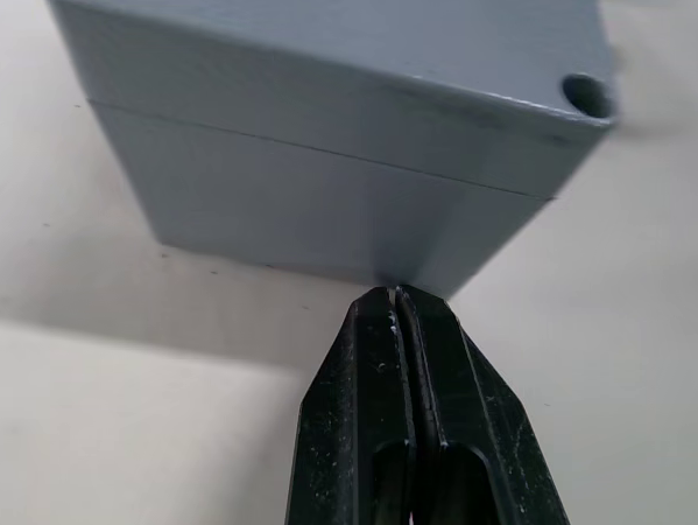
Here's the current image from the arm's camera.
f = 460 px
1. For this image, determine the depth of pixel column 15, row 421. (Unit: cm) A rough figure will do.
8
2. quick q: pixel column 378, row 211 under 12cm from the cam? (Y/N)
Y
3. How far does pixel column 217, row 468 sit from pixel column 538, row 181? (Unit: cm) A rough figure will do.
7
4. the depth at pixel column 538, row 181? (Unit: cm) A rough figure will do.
7
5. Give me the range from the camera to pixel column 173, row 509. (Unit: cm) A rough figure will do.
8
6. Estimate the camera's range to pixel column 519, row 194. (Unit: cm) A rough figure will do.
7
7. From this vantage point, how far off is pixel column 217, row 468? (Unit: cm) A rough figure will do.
8
